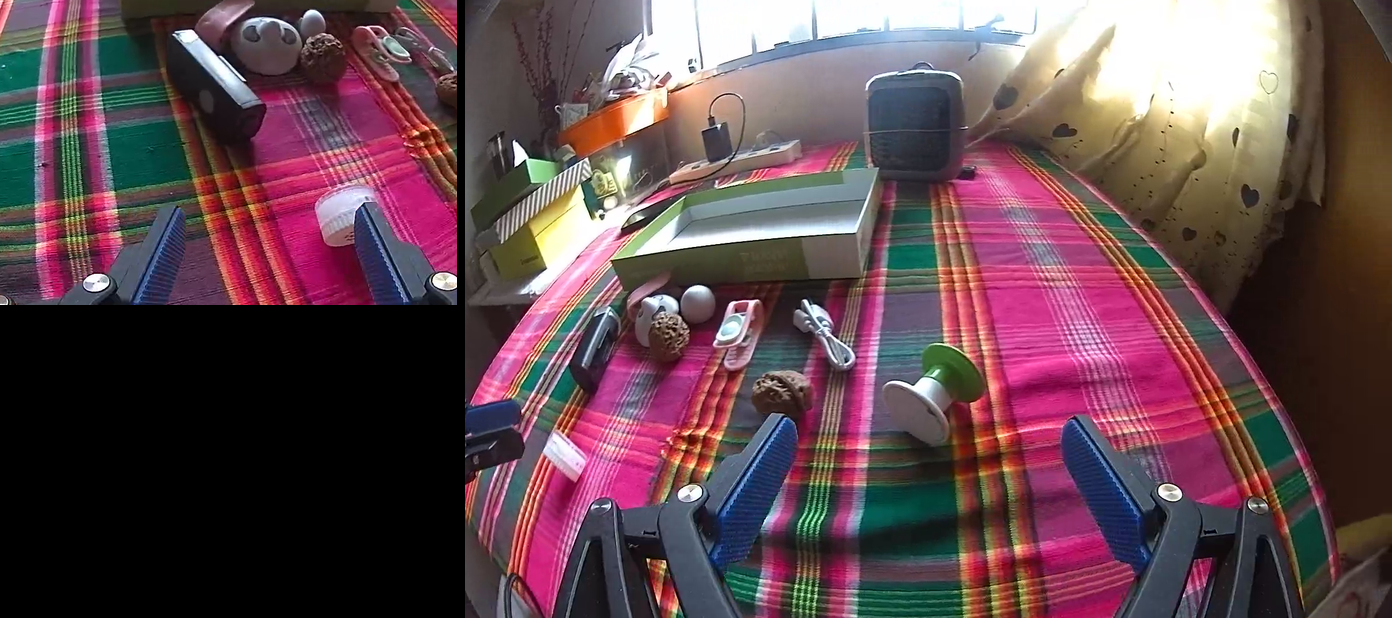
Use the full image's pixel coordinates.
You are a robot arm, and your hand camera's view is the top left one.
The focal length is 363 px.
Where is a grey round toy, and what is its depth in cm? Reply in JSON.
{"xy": [267, 46], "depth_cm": 21.6}
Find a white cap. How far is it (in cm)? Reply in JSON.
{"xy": [339, 214], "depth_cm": 14.2}
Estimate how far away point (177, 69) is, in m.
0.191
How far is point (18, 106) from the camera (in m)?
0.165
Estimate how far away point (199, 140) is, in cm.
17.9
